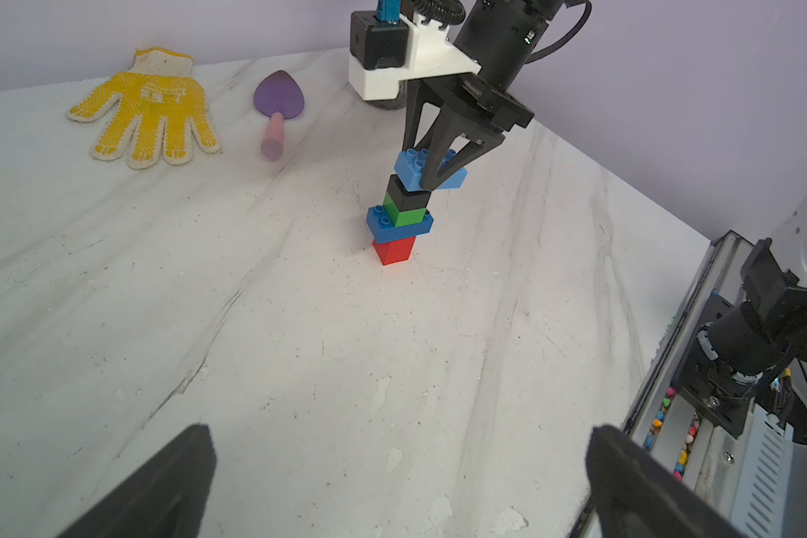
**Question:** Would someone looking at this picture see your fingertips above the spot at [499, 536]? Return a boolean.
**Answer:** true

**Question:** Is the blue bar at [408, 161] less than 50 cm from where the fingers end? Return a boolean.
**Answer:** true

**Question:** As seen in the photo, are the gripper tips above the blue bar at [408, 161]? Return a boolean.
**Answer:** false

